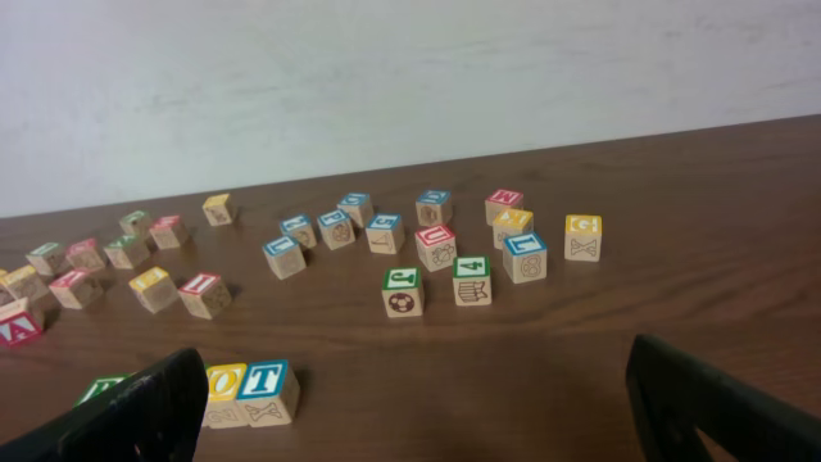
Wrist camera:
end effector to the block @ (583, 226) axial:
26.5 cm
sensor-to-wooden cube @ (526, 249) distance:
35.3 cm
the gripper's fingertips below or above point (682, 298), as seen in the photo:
Below
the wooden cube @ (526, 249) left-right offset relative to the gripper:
Right by 10.0 cm
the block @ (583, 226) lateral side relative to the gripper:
Right
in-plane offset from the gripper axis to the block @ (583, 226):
Right by 15.5 cm / down by 7.9 cm
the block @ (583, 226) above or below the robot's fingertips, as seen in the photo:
Above
